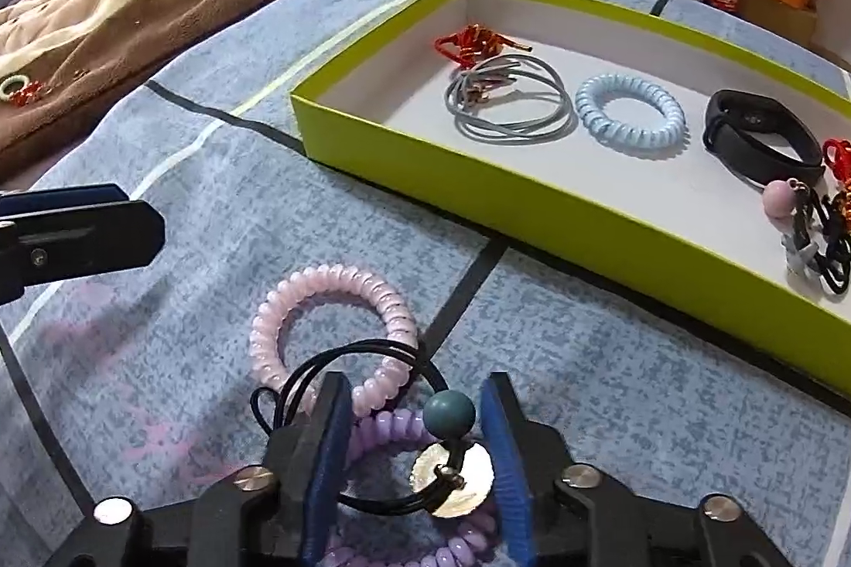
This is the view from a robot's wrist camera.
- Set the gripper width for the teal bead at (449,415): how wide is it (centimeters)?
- 1.3 cm.
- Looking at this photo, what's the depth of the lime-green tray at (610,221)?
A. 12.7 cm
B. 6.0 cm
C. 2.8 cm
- A. 12.7 cm
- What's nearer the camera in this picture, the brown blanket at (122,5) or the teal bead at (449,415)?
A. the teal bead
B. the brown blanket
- A. the teal bead
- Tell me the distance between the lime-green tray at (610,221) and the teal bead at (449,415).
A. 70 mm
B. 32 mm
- A. 70 mm
